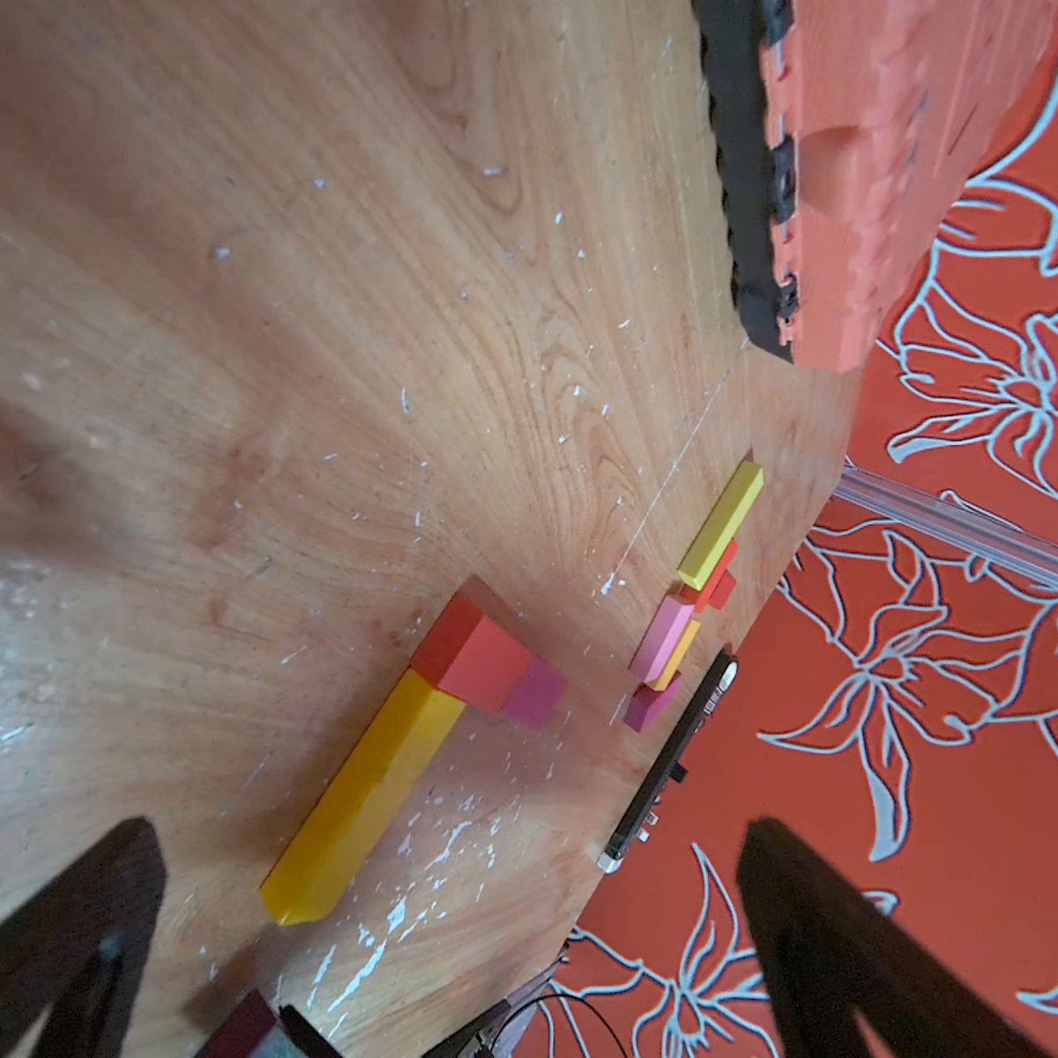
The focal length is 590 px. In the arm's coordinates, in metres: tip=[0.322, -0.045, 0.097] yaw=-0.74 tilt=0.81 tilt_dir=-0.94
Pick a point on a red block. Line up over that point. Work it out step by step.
Red block: pixel (474, 654)
Going straight down, the gripper lands at: (207, 598)
Error right in the image: about 0.080 m
Error up in the image: about -0.069 m
Image right, in the arm's axes = (cos(yaw), sin(yaw)) = (cos(-0.74), sin(-0.74)) = (0.738, -0.674)
Image up, in the arm's axes = (-sin(yaw), cos(yaw)) = (0.674, 0.738)
Move = error right * image right + error up * image up = 0.080 * (0.738, -0.674) + (-0.069) * (0.674, 0.738) = (0.013, -0.105) m
Goal = tip + move = (0.322, -0.045) + (0.013, -0.105) = (0.335, -0.150) m
Length of the move = sqrt(0.013^2 + (-0.105)^2) = 0.106 m
Lined up to begin with (within 0.02 m)? 0.106 >= 0.02, so no
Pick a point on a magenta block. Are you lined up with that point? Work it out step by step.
Magenta block: pixel (535, 694)
Going straight down, the gripper lands at: (207, 598)
Error right in the image: about 0.123 m
Error up in the image: about -0.129 m
Image right, in the arm's axes = (cos(yaw), sin(yaw)) = (cos(-0.74), sin(-0.74)) = (0.738, -0.674)
Image up, in the arm's axes = (-sin(yaw), cos(yaw)) = (0.674, 0.738)
Move = error right * image right + error up * image up = 0.123 * (0.738, -0.674) + (-0.129) * (0.674, 0.738) = (0.004, -0.178) m
Goal = tip + move = (0.322, -0.045) + (0.004, -0.178) = (0.326, -0.223) m
Length of the move = sqrt(0.004^2 + (-0.178)^2) = 0.178 m
Lined up (within 0.02 m)? 0.178 >= 0.02, so no
